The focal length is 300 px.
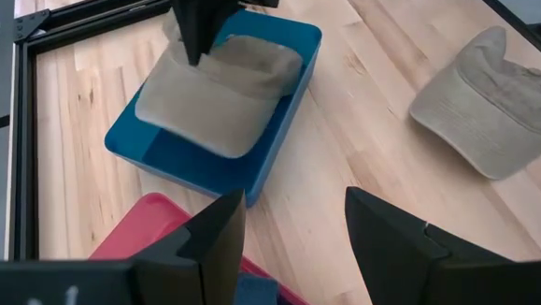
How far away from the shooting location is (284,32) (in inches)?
16.04

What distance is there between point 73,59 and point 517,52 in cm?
68.3

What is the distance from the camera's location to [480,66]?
14.36 inches

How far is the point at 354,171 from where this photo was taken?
367 mm

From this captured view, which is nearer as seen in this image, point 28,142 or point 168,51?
point 168,51

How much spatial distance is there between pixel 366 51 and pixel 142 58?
349 millimetres

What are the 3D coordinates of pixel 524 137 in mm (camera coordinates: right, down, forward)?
(289, -18, 341)

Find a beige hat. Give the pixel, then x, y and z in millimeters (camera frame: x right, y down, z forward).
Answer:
(216, 94), at (-56, -59, 312)

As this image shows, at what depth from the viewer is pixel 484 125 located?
339mm

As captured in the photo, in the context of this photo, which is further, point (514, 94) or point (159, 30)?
point (159, 30)

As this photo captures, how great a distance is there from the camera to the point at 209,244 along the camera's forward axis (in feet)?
0.216

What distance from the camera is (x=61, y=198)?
37.4 centimetres

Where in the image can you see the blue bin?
(291, 101)

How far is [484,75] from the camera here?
0.359 metres

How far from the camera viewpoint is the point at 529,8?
0.468m

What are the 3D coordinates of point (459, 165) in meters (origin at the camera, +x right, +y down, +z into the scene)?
(0.227, 0.015, 0.362)

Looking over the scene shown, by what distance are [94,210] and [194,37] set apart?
239mm

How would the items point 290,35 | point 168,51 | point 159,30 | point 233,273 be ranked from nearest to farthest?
point 233,273 < point 168,51 < point 290,35 < point 159,30

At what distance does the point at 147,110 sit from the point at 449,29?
45.8 centimetres
